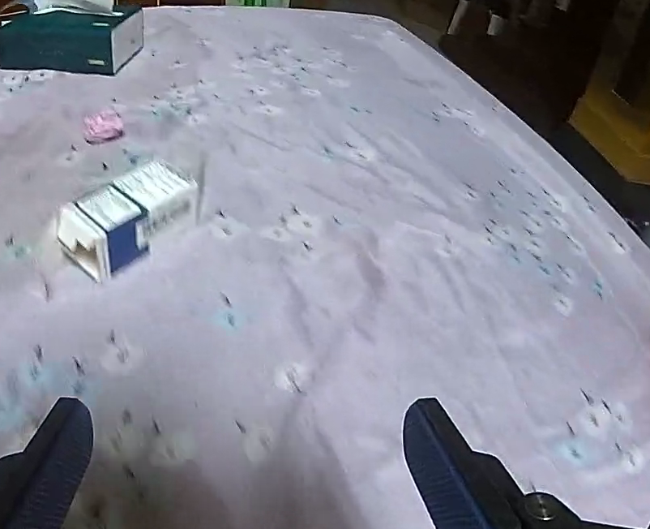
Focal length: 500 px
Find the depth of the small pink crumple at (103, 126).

~13.6 inches

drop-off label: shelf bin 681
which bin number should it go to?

bin 681

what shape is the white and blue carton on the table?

a rectangular box

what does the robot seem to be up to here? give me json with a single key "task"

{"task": "probably picking up or clearing small items from a cloth-covered table"}

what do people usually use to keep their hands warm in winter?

gloves or mittens

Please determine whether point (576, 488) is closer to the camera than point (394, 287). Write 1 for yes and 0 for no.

1

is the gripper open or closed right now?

the gripper is open.

